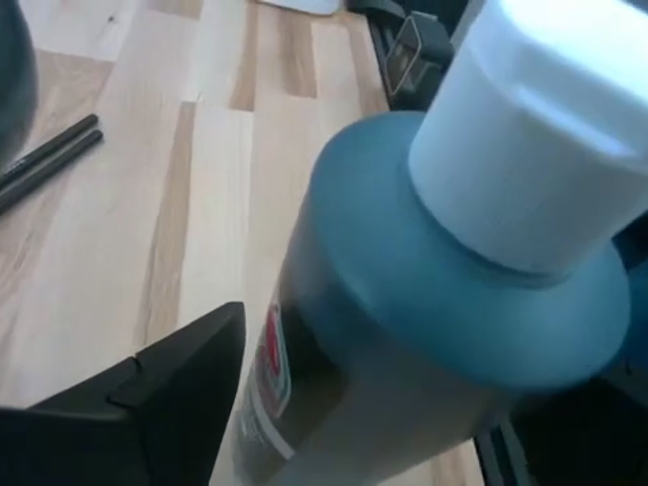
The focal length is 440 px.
If each object's y is its pixel distance from the top edge of the image, which is farther from zero, the blue bottle at (521, 301) or the white cap at (581, 149)?
=> The blue bottle.
I want a half-size crop that excludes the white cap at (581, 149). Which half do I discard, right or left?
=> Right.
If I poke the blue bottle at (521, 301) on its left side, will it slide toward the centre of the photo?
=> No.
